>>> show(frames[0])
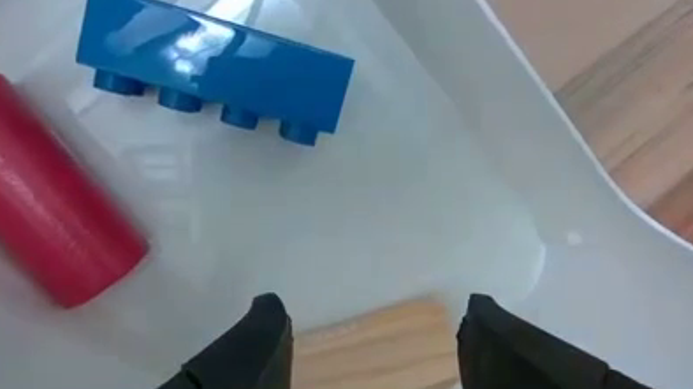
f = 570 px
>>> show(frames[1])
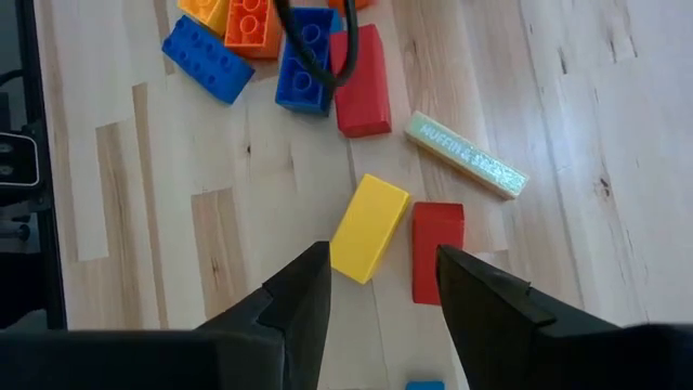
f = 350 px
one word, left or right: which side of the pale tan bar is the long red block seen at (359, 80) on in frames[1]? left
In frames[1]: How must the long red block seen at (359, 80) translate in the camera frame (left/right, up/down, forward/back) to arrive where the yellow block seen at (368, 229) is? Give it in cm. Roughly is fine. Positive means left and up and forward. [0, -9, 0]
